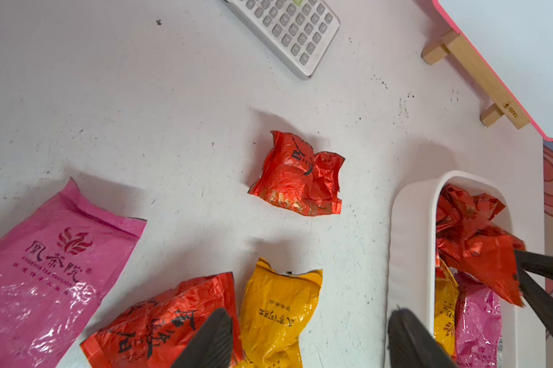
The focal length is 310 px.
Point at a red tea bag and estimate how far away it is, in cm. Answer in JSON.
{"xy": [297, 185], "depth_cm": 25.5}
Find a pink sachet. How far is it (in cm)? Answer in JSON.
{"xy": [3, 326], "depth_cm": 15.3}
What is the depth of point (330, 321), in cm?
29.4
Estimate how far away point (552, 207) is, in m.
0.645
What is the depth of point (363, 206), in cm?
33.3
